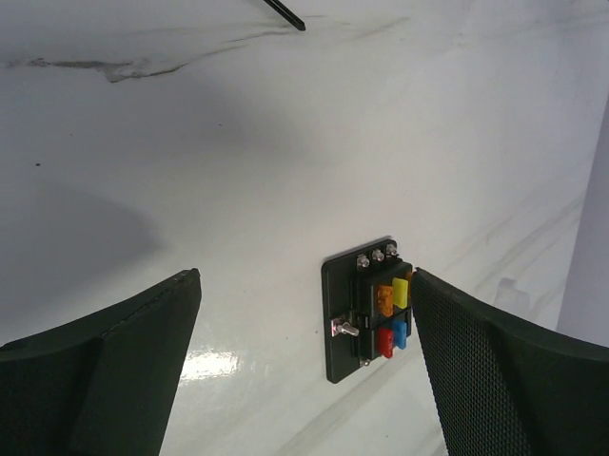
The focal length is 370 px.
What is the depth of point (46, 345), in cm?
7.4
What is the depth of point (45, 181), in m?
0.13
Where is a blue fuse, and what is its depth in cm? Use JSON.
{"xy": [401, 327], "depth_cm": 24.2}
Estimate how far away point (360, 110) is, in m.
0.23
